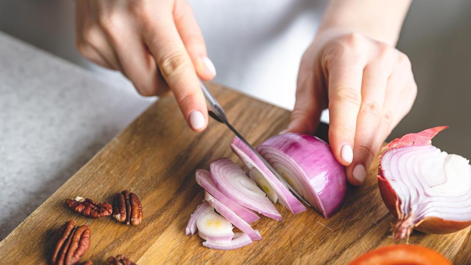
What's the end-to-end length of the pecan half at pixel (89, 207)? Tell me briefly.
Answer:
around 0.031 metres
